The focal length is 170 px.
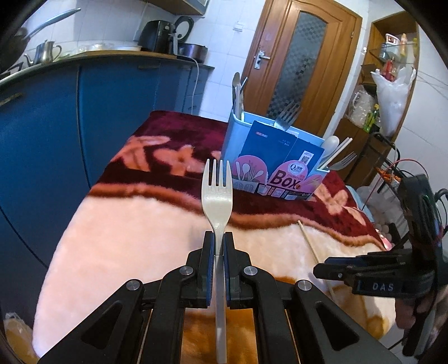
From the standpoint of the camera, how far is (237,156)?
23.8 centimetres

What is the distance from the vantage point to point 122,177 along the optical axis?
0.227 meters

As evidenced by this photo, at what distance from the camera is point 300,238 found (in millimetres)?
219

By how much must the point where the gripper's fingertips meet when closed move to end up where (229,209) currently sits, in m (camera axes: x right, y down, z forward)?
(0.007, -0.021, 0.004)

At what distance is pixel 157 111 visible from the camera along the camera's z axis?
48.1 cm

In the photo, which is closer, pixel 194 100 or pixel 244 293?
pixel 244 293

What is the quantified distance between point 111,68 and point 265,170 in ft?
2.081

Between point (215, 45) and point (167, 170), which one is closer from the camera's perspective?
point (167, 170)

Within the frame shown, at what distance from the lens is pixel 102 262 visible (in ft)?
0.428

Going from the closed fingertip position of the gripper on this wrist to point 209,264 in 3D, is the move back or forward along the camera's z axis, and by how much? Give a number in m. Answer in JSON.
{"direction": "back", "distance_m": 0.045}

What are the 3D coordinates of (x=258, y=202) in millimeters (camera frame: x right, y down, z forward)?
(58, 16, 255)

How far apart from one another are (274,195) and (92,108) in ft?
2.063

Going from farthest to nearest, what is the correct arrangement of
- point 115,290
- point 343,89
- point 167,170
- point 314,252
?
point 343,89 → point 167,170 → point 314,252 → point 115,290

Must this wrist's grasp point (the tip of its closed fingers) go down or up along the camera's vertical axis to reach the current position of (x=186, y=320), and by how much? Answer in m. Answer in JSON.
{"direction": "down", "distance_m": 0.076}

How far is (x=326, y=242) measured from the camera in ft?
0.735

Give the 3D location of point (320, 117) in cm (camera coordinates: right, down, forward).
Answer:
(88.8, -65.5, 124.6)

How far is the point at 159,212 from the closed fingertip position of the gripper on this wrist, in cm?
10.0

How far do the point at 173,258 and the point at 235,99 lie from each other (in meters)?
0.215

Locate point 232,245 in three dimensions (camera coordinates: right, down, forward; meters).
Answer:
(0.007, 0.033, 0.102)

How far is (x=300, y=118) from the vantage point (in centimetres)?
131.6

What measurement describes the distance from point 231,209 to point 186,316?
0.335 ft

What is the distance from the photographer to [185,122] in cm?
44.0

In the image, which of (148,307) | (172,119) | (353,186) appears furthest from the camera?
(353,186)

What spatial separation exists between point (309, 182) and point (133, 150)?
0.319 metres

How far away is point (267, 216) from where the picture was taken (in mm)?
237

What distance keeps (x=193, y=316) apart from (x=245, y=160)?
0.198 metres

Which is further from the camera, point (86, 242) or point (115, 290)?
point (86, 242)
